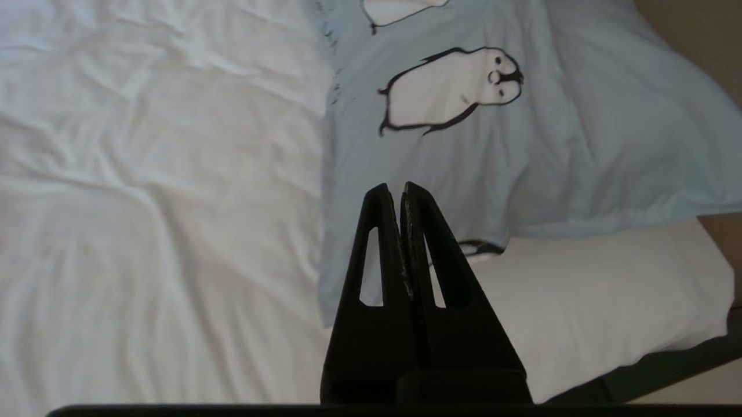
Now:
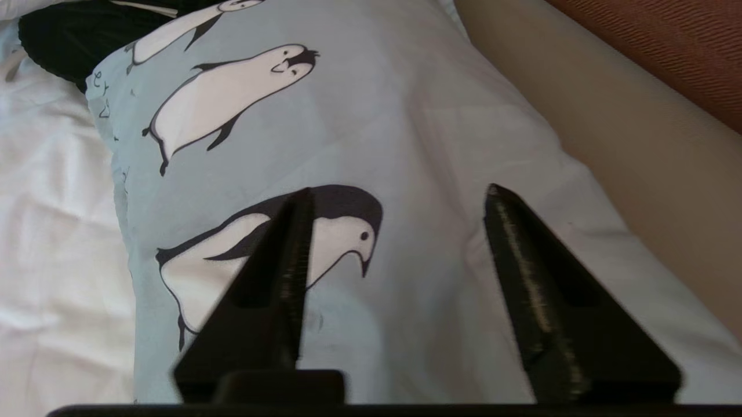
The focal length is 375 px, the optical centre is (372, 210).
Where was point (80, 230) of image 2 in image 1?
[267, 27]
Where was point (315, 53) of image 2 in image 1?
out of view
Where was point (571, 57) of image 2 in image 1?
out of view
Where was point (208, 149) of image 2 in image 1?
out of view
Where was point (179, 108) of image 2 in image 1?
out of view
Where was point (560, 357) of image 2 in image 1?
on the gripper
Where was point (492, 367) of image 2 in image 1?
[547, 31]
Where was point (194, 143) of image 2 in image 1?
out of view
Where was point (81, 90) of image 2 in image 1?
out of view
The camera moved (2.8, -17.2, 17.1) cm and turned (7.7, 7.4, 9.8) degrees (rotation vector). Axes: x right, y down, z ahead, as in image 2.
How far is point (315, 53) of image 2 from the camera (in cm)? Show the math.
In image 1: out of view, so can't triangulate
Estimated depth ≈ 24.1 cm
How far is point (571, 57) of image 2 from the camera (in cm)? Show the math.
In image 1: out of view, so can't triangulate
Estimated depth ≈ 36.0 cm
